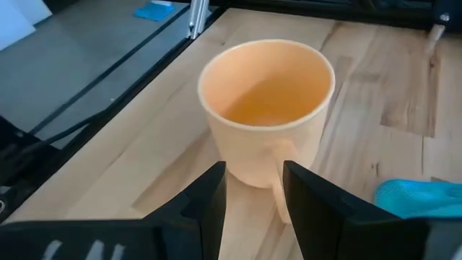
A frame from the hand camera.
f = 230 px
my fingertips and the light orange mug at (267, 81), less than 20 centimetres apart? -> yes
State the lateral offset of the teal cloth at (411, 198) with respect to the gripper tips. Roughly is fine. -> 11 centimetres to the right
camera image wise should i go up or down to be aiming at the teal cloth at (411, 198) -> down
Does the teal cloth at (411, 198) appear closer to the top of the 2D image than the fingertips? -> no
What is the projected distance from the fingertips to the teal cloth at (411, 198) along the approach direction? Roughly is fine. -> 4 centimetres
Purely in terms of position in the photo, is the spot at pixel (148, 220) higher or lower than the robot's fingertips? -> lower
